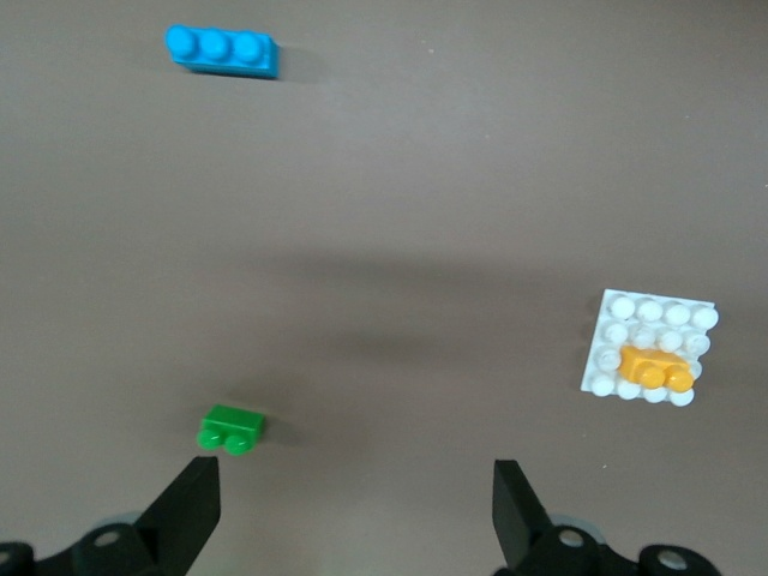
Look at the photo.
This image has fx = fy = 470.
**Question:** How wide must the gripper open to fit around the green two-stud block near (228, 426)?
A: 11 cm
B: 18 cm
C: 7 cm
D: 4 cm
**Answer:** C

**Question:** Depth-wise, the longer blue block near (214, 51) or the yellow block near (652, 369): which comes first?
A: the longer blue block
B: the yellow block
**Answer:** A

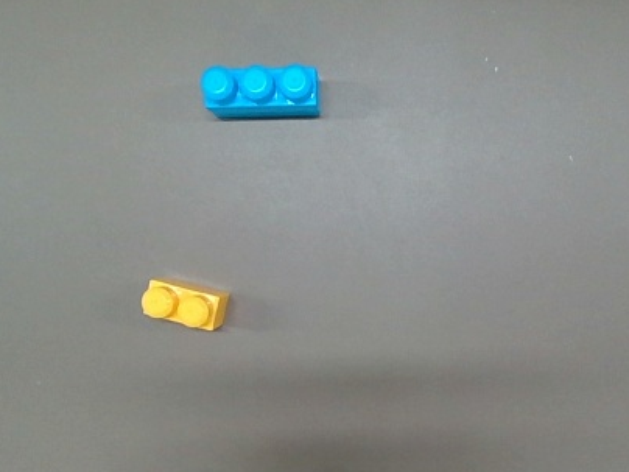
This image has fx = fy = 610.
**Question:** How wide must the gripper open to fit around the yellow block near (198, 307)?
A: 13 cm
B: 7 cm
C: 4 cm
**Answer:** C

